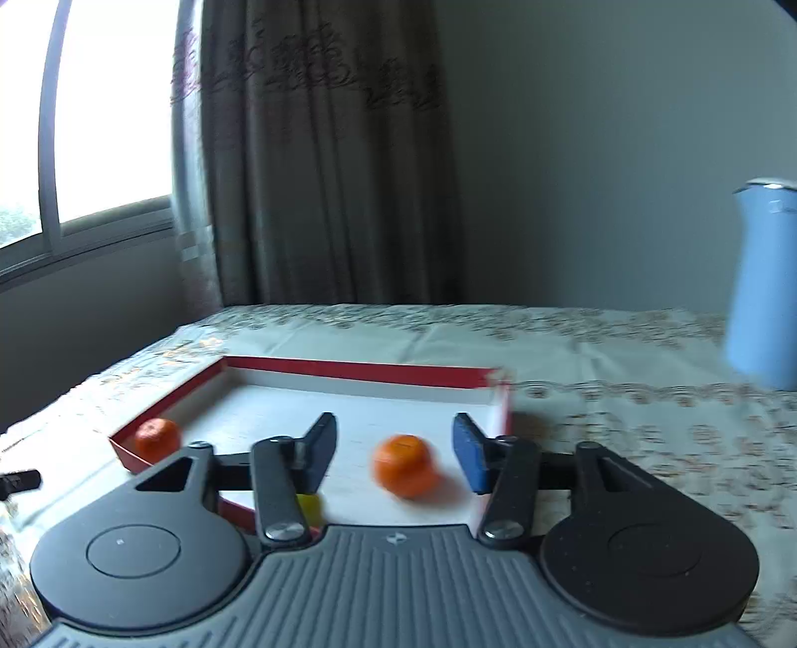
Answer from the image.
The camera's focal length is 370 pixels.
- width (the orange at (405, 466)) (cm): 4.2
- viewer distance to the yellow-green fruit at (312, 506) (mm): 192
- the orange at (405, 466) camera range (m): 0.225
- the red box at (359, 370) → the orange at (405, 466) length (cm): 15.0
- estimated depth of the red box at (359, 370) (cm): 36.2
